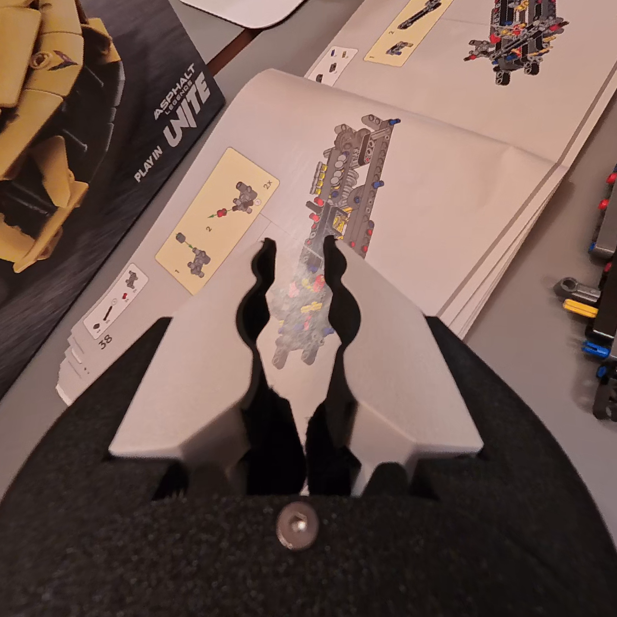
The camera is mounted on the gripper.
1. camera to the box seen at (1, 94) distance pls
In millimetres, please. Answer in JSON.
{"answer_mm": 163}
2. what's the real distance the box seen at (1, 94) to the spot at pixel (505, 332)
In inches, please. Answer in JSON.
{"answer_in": 10.9}
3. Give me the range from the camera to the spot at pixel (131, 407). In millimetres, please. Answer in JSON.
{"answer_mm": 72}
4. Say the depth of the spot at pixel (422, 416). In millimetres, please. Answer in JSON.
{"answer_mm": 72}
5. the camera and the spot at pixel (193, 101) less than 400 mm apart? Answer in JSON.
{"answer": true}
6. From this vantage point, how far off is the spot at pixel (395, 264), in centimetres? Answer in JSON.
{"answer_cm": 18.9}
